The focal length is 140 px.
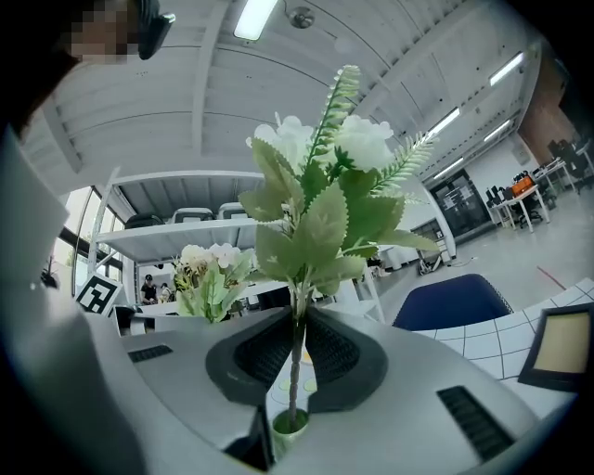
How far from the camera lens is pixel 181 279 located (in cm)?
18.4

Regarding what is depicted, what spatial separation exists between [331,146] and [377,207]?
5.6 cm

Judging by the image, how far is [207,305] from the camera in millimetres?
182

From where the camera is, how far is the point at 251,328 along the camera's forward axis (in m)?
0.066

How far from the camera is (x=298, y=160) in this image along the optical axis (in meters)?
0.097

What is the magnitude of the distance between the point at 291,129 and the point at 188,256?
24.1 centimetres

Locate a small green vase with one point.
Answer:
(289, 423)

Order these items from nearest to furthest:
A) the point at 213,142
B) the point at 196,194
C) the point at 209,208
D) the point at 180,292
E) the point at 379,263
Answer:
the point at 180,292 → the point at 196,194 → the point at 209,208 → the point at 213,142 → the point at 379,263

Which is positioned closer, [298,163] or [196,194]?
[298,163]

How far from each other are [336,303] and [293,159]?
1749 millimetres

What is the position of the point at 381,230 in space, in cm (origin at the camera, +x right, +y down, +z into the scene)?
(6.1, -0.6, 9.5)

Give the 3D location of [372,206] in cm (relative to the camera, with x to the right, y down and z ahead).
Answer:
(5.3, -2.4, 9.3)

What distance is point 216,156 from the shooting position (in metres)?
1.599

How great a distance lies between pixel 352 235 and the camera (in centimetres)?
9.7

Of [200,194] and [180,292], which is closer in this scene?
[180,292]

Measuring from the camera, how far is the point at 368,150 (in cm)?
8.7

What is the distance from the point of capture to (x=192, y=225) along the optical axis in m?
0.693

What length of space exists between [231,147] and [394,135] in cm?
291.3
